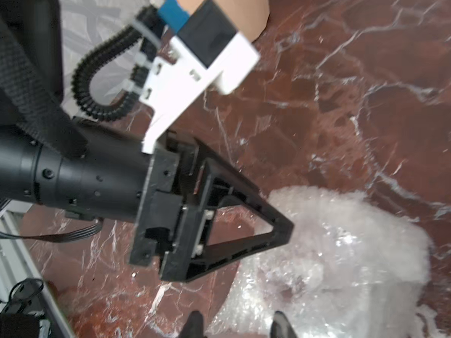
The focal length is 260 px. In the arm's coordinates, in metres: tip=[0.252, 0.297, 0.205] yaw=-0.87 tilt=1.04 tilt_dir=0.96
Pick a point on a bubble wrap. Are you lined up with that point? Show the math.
Bubble wrap: pixel (346, 279)
Going straight down, the gripper lands at: (315, 330)
Offset right in the picture ≈ 0.039 m
Offset up in the picture ≈ 0.029 m
Picture right, in the arm's axes = (cos(yaw), sin(yaw)) = (cos(-0.87), sin(-0.87)) = (0.645, -0.764)
Picture up, in the arm's axes = (-sin(yaw), cos(yaw)) = (0.764, 0.645)
Move = offset right * picture right + offset up * picture up = 0.039 * (0.645, -0.764) + 0.029 * (0.764, 0.645) = (0.047, -0.011) m
Goal = tip + move = (0.252, 0.297) + (0.047, -0.011) = (0.299, 0.286) m
Length of the move = sqrt(0.047^2 + (-0.011)^2) = 0.048 m
Lined up (within 0.02 m)? 0.048 >= 0.02, so no
